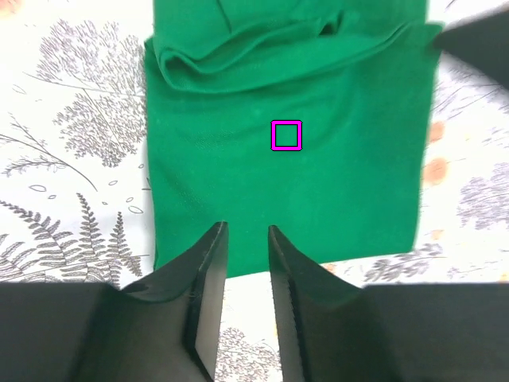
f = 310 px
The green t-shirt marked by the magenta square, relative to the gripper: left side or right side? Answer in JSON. {"estimate": "right"}
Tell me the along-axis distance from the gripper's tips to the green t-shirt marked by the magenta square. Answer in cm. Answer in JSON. {"estimate_cm": 10}
